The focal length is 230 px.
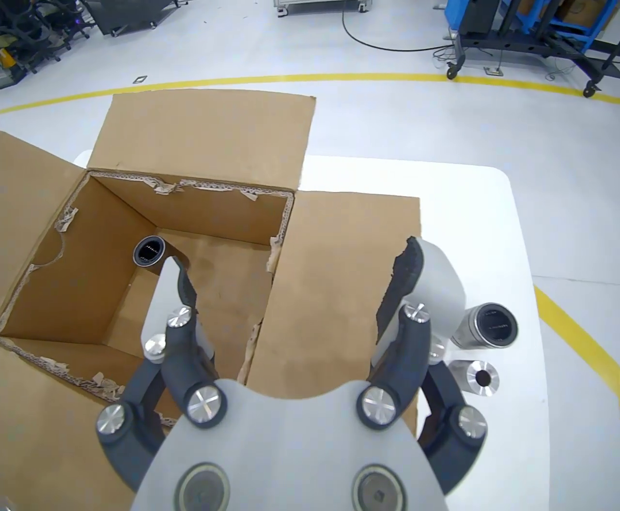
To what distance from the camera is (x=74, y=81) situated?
2167mm

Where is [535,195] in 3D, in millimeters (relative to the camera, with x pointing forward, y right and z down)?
(1047, 1143, -249)

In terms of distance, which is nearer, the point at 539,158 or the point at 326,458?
the point at 326,458

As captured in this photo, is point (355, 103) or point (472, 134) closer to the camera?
point (472, 134)

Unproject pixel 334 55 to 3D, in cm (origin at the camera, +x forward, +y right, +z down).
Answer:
(178.7, 25.1, -153.8)

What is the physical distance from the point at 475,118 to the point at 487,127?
0.311 feet

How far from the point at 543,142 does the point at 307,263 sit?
1784 mm

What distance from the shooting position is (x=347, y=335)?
0.578ft

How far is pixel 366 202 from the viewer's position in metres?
0.222

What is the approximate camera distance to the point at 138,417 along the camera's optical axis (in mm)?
66

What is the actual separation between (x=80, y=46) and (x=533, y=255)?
197.55 inches

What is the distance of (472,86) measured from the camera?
1.459 metres

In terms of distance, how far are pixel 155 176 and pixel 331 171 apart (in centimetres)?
30.2

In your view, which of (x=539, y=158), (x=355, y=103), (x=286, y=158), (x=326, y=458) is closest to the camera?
(x=326, y=458)

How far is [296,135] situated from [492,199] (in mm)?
374

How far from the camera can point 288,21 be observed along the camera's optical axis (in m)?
2.173

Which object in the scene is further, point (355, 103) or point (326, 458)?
point (355, 103)

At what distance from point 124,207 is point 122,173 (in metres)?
0.095

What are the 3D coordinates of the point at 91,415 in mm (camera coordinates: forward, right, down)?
(172, -173, 139)

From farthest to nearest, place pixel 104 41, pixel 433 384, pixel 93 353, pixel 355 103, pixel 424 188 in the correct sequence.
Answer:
pixel 104 41
pixel 355 103
pixel 424 188
pixel 93 353
pixel 433 384

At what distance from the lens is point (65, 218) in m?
0.278

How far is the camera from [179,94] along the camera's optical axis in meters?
0.287

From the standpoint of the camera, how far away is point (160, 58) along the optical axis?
6.904ft
